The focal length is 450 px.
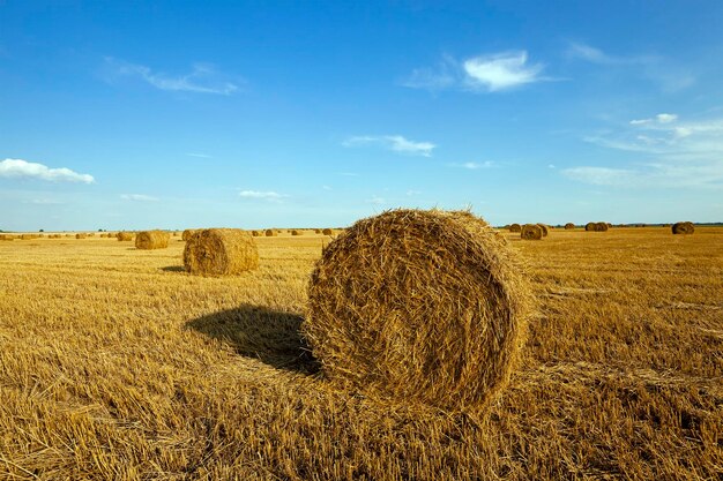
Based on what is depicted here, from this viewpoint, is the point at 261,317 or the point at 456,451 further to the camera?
the point at 261,317

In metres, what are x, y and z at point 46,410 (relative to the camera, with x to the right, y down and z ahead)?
(-2.73, 1.47, 3.88)

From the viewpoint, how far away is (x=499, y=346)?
4.27m

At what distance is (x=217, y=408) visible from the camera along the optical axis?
398 cm

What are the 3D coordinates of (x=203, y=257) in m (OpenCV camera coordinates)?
(-4.97, 0.55, 14.09)

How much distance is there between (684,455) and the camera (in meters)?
3.16

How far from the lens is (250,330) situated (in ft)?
22.1

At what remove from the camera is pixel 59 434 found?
11.8 feet

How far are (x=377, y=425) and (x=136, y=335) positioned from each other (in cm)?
444

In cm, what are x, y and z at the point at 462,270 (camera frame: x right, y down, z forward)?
(102, 30, 451)

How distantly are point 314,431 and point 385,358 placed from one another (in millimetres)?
1198

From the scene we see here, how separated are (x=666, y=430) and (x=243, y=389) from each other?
146 inches

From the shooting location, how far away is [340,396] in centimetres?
443

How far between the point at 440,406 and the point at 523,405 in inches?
30.2

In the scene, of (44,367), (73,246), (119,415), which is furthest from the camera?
(73,246)

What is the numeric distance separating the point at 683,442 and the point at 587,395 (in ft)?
2.95

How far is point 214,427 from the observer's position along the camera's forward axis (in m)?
3.68

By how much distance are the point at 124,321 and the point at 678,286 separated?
37.6ft

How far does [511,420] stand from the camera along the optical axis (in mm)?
3746

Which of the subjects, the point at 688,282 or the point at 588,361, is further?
the point at 688,282

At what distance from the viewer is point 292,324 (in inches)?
284

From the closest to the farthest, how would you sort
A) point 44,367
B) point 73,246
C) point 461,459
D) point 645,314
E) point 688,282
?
point 461,459
point 44,367
point 645,314
point 688,282
point 73,246

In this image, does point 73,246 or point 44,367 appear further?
point 73,246
